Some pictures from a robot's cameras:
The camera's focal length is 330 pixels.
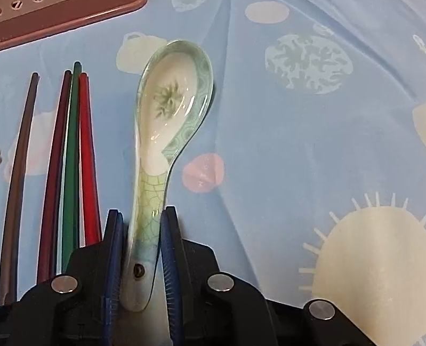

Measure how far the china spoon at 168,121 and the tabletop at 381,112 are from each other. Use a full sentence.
The direct distance between the china spoon at 168,121 and the tabletop at 381,112 works out to 107 millimeters.
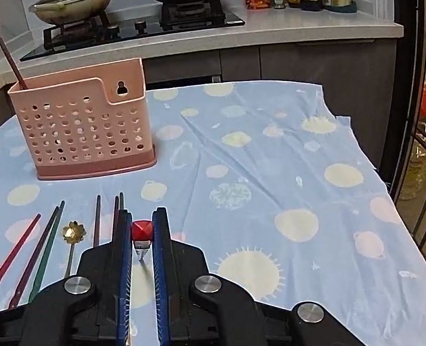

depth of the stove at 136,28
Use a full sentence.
The z-distance from the camera to the stove at 136,28 is 961 millimeters.
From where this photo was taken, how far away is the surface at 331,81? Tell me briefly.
The surface at 331,81 sits 998 millimeters from the camera.
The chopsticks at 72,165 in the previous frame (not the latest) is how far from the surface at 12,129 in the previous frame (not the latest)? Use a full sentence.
The segment joining the surface at 12,129 in the previous frame (not the latest) and the chopsticks at 72,165 in the previous frame (not the latest) has a length of 52 millimeters.
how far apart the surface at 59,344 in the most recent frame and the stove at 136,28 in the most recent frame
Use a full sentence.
In the real scene, the surface at 59,344 in the most recent frame and the stove at 136,28 in the most recent frame are separated by 1054 millimeters, point to point.
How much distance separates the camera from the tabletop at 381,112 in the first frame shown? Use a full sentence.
Looking through the camera, the tabletop at 381,112 in the first frame shown is about 151 millimeters away.
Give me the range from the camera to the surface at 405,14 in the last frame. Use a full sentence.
The surface at 405,14 in the last frame has a depth from the camera of 902 millimeters.
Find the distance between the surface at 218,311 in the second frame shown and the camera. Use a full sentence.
The camera is separated from the surface at 218,311 in the second frame shown by 69 millimeters.
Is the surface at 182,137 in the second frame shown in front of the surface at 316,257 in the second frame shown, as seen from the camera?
no
